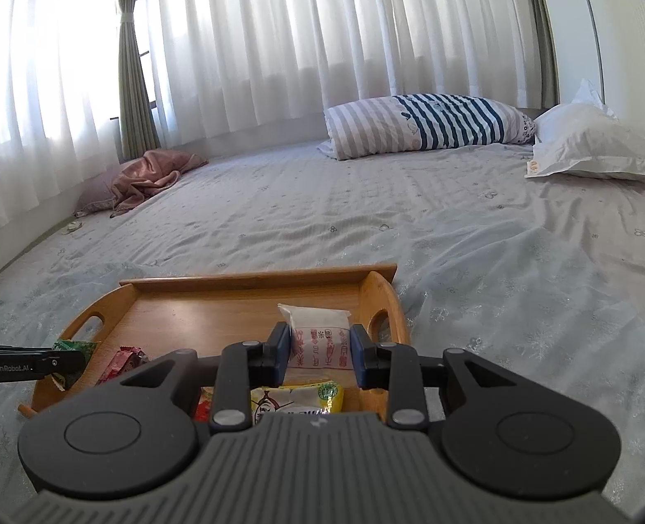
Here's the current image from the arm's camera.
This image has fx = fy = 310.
the surface at [288, 122] depth value ... 1.471 meters
distance camera to the white packet near [320, 339] ... 0.136 meters
measured depth of the surface at [225, 146] ... 1.552 meters
the surface at [224, 6] depth estimate ... 1.148 meters
the surface at [364, 12] depth value ... 1.136 meters
the surface at [140, 323]/the surface at [354, 174] farther from lens ... the surface at [354, 174]
the surface at [184, 41] depth value ... 1.238 meters
